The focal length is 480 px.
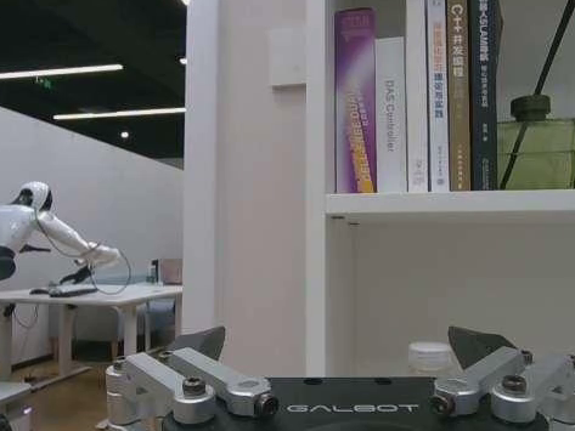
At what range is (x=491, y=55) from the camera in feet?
1.520

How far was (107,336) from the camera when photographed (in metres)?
4.269

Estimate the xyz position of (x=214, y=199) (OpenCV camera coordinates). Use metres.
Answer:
(-0.108, -0.023, 0.720)

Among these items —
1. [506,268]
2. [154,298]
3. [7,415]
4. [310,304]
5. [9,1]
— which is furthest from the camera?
[9,1]

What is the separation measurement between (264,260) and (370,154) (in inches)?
11.03

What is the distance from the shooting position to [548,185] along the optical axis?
49.8 cm

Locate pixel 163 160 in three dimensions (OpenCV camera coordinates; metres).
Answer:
(-1.765, -0.780, 6.942)

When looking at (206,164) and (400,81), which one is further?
(206,164)

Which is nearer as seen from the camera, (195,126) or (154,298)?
(195,126)

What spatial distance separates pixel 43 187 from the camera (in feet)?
9.246

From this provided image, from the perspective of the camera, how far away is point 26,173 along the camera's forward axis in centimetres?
408.9

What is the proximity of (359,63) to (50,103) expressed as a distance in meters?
7.636

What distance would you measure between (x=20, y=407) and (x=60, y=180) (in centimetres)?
239.9

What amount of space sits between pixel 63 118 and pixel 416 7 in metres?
7.500

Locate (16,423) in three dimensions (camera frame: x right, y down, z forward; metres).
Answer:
(-1.370, 1.053, 2.454)

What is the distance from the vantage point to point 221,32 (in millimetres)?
745

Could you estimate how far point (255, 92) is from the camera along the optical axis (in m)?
0.729

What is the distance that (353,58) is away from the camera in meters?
0.501

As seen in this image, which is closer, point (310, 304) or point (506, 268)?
point (310, 304)

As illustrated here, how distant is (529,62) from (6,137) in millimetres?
4252

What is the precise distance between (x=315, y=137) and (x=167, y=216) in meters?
5.578

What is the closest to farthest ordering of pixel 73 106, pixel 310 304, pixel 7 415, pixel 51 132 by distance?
pixel 310 304
pixel 7 415
pixel 51 132
pixel 73 106

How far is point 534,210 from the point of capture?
40.5cm
